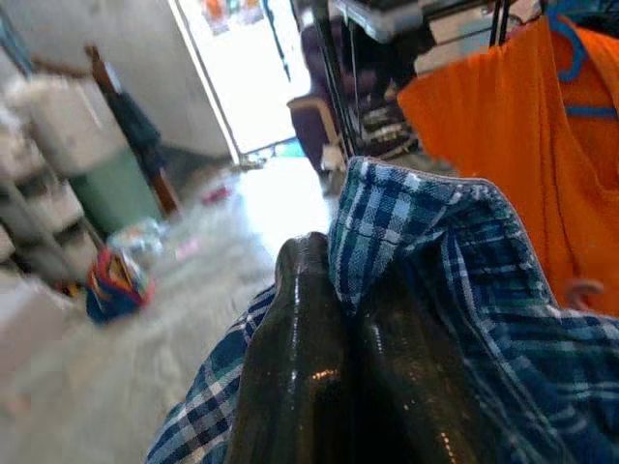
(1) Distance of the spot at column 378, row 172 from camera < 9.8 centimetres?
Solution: Yes.
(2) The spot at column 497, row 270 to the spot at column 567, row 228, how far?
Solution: 54.2 centimetres.
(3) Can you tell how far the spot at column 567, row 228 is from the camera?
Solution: 53.5 centimetres.
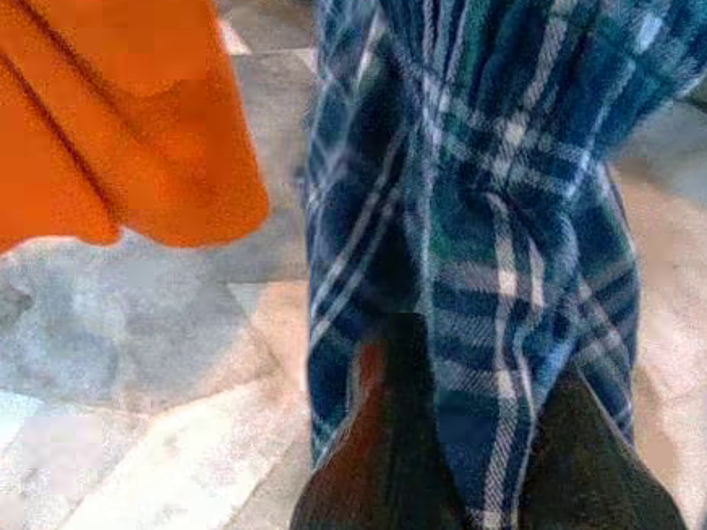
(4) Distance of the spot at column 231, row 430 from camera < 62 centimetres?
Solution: No.
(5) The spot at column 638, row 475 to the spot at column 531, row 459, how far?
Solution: 1.0 centimetres.
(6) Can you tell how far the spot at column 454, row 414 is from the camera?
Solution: 6.3 centimetres.
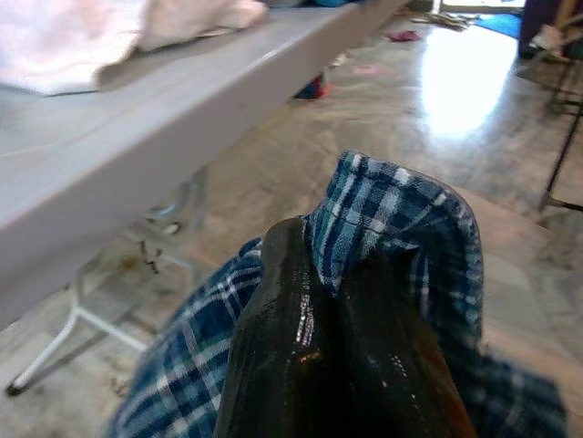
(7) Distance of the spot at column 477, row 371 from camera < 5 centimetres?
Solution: No.
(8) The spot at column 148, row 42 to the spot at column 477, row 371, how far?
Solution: 30.8 centimetres.
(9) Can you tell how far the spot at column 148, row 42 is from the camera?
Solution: 28.6 centimetres.
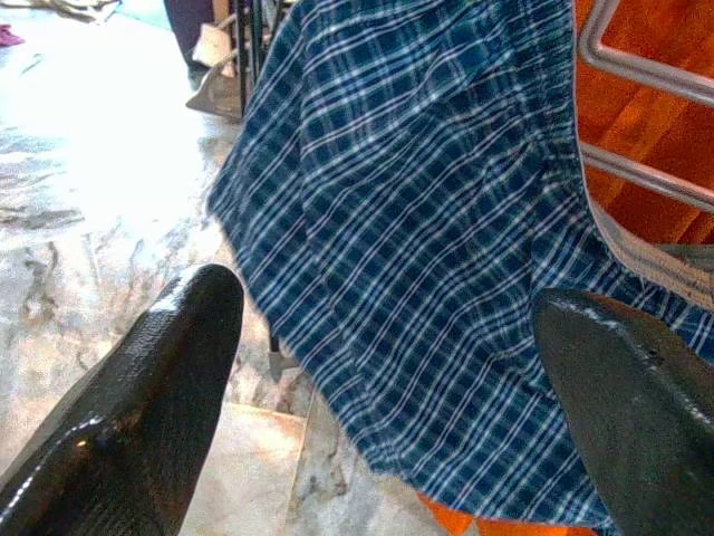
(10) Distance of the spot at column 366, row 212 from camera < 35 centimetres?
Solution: Yes.
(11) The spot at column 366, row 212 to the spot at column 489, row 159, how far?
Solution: 7.0 centimetres.
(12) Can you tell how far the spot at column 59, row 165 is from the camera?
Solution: 120.0 centimetres.
